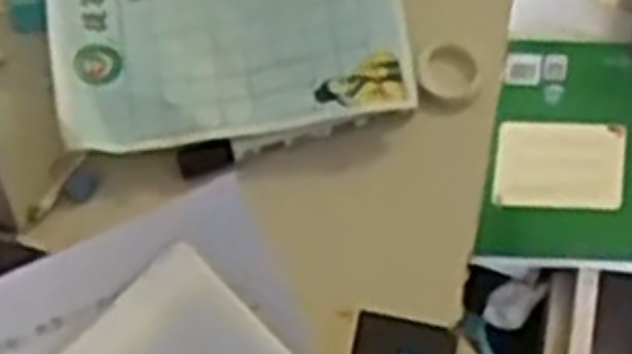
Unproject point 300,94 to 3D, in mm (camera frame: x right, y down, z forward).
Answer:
(-9, -48, 776)

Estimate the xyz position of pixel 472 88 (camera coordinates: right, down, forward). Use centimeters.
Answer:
(9.4, -5.3, 80.9)

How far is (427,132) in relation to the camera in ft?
2.62

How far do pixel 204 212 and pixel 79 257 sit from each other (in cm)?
6.0

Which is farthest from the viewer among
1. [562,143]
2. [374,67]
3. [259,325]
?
[562,143]

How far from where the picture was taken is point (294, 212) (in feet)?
2.51

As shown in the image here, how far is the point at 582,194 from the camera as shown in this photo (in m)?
1.28

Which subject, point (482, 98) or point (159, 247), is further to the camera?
point (482, 98)

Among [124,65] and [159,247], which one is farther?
[124,65]

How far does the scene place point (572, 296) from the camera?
51.15 inches

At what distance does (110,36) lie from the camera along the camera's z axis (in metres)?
0.79

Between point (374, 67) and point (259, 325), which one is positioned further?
point (374, 67)

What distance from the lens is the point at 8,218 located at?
747mm

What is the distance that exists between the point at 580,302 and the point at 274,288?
76.4 centimetres

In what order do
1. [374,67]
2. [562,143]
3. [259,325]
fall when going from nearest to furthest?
[259,325]
[374,67]
[562,143]

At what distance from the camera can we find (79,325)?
60.0 centimetres

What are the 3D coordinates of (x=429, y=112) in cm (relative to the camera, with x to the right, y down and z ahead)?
(6.8, -3.9, 80.0)

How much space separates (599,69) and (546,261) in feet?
0.67

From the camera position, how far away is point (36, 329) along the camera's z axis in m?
0.60

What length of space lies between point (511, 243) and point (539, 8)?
0.25m

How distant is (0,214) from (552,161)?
680 millimetres

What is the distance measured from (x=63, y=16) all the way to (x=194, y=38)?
0.259 ft

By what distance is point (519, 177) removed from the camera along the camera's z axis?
1.31m
